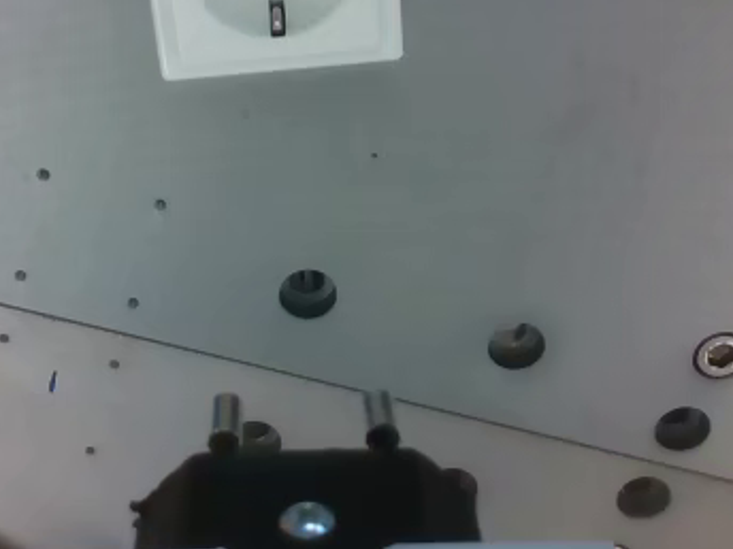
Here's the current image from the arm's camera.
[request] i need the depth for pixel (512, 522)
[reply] Depth: 18 in.
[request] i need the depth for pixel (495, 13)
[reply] Depth: 14 in.
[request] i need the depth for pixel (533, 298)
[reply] Depth: 16 in.
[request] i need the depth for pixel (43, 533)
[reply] Depth: 18 in.
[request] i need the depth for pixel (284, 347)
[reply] Depth: 16 in.
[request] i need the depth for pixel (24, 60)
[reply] Depth: 14 in.
